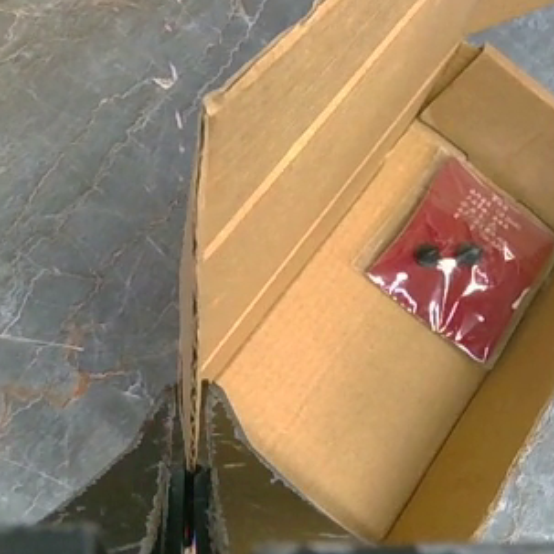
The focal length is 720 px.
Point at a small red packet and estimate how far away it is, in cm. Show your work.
Location: (468, 264)
Edge pixels: (410, 219), (530, 303)
Span in pixels = √((530 − 410)² + (303 − 219)²) = 146 px
True span ≈ 6.2 cm
Depth = focal length × true span / span in pixels = 720 × 6.2 / 146 = 30.6 cm
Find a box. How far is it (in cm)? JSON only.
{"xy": [359, 410], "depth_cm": 27.5}
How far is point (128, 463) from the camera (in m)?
0.102
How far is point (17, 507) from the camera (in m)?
0.245
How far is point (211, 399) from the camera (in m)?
0.136
